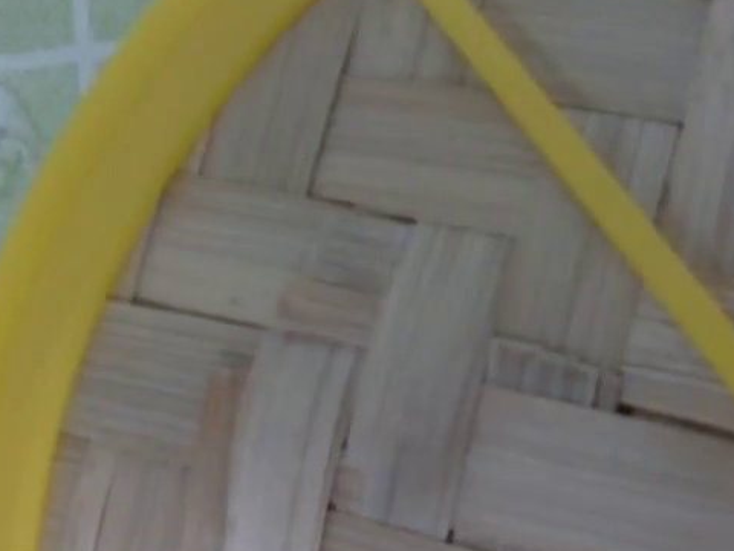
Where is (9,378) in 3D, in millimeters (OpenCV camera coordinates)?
(-41, 12, 166)

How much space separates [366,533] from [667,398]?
3.6cm

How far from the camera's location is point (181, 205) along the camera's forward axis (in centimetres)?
16.7

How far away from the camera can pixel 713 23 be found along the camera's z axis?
15.4cm

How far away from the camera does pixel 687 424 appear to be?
147 millimetres

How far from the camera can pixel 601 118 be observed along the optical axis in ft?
0.507

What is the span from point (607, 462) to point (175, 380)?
51mm

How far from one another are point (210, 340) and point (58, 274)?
0.020 metres

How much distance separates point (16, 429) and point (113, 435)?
1.1 cm

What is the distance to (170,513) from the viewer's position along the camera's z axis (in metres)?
0.161

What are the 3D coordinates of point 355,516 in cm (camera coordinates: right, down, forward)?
(-0.1, 2.7, 15.4)

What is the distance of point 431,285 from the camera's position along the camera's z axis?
0.156 metres

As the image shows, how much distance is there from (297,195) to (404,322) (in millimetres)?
21

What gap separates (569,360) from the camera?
0.494 ft

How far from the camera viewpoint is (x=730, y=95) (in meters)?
0.152

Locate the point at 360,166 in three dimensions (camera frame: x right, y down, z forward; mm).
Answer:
(-1, -13, 162)

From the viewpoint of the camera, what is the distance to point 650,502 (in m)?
0.145
